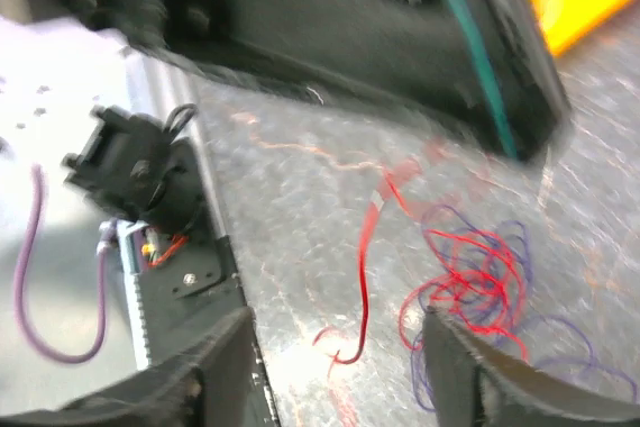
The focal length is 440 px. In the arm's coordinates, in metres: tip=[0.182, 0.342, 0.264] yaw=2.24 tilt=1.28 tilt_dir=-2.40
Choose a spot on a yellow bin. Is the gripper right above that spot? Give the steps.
Yellow bin: at (566, 17)
Where the gripper would land: (413, 393)
Offset right in the image ≈ 0.174 m
Offset up in the image ≈ 0.326 m
Image right, in the arm's axes = (cos(yaw), sin(yaw)) = (cos(2.24), sin(2.24)) = (-0.620, 0.784)
Image up, in the arm's axes = (-sin(yaw), cos(yaw)) = (-0.784, -0.620)
Move = offset right × image right + offset up × image up = 0.174 × (-0.620, 0.784) + 0.326 × (-0.784, -0.620) = (-0.363, -0.066) m
Goal = tip + move = (0.182, 0.342) + (-0.363, -0.066) = (-0.181, 0.276) m
Distance to move = √((-0.363)² + (-0.066)²) = 0.369 m
Lined up (within 0.02 m)? 0.369 ≥ 0.02, so no
